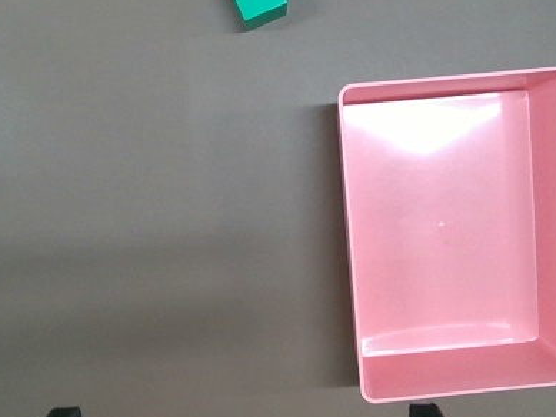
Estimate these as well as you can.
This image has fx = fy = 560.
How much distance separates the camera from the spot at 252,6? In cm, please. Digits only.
57.2
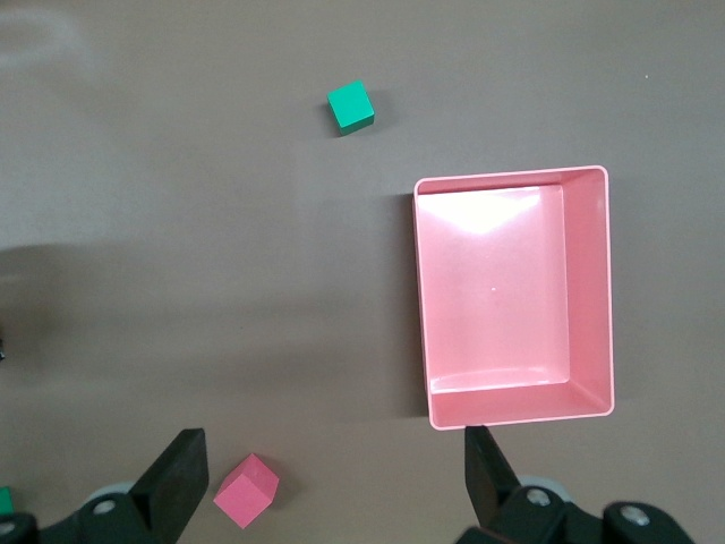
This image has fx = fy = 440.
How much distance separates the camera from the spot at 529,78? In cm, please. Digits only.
61.8
